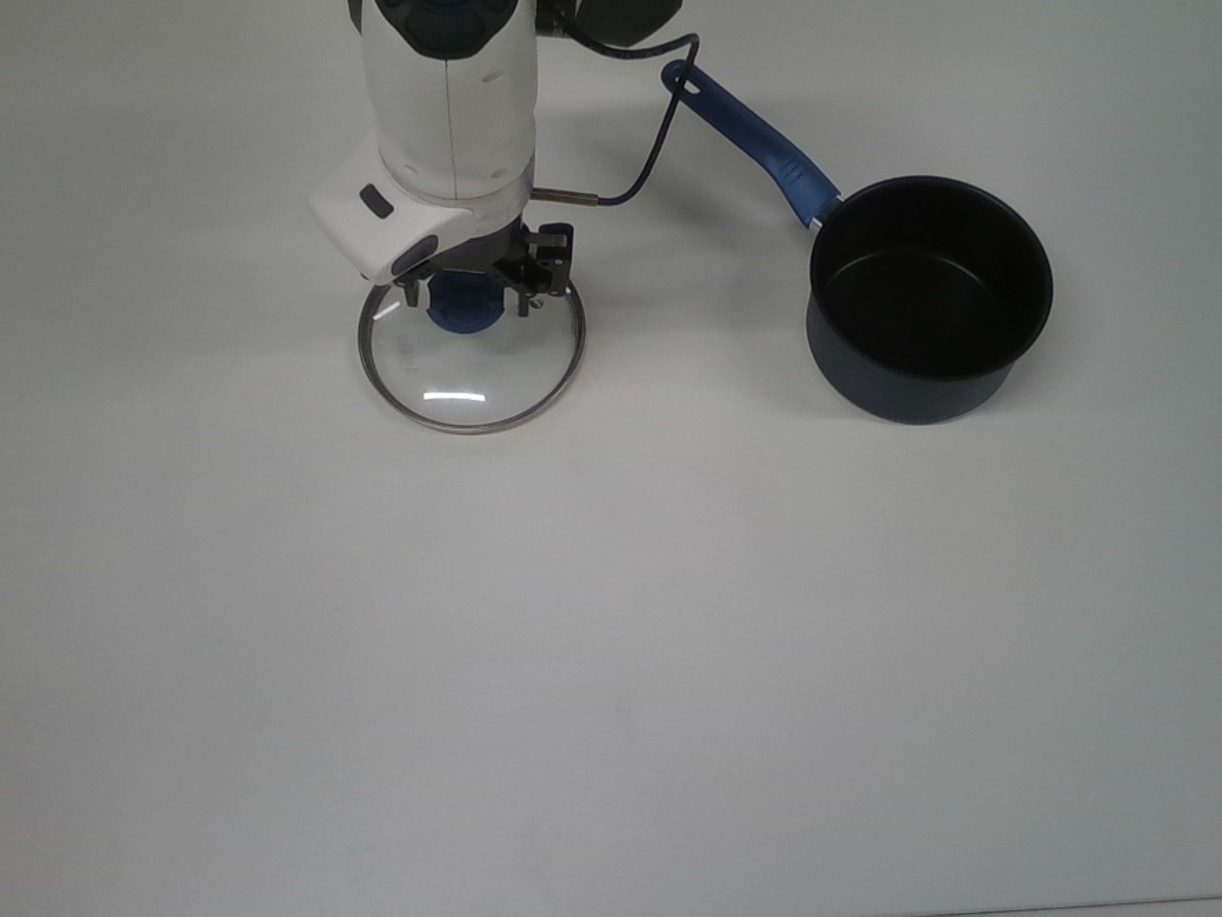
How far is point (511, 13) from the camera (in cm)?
57.2
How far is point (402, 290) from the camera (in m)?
0.87
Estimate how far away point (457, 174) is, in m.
0.66
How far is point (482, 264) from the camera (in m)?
0.77
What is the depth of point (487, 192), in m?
0.68
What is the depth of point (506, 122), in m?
0.62
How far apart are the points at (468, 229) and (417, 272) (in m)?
0.13
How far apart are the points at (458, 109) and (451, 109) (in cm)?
0.3
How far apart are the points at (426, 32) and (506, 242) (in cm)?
20.9
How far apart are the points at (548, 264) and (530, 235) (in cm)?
2.3
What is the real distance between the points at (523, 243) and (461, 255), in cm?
5.8
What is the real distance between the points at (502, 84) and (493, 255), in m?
0.18
